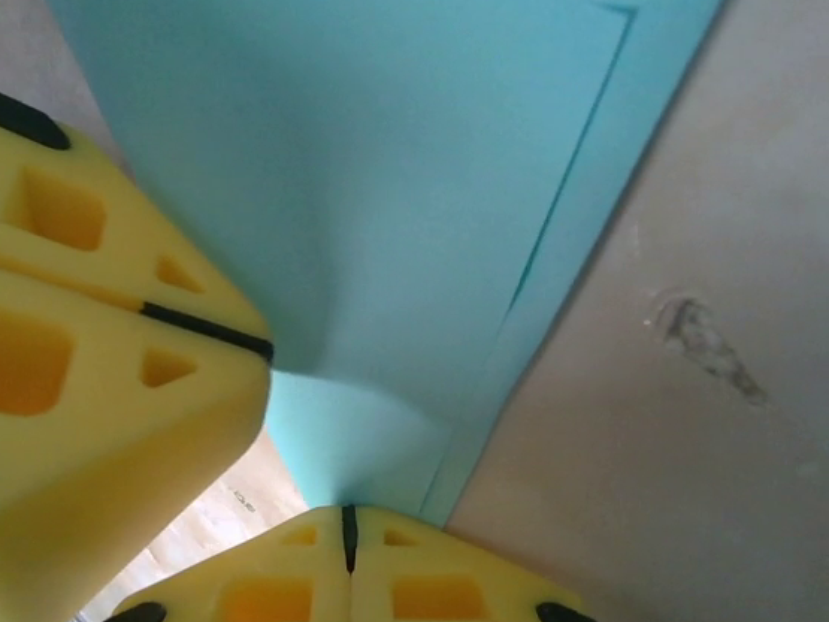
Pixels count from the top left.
Operator: How far left/right must the TCP travel to sit in line with the creased turquoise-blue paper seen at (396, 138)? [m]
Robot: Right 0.004 m
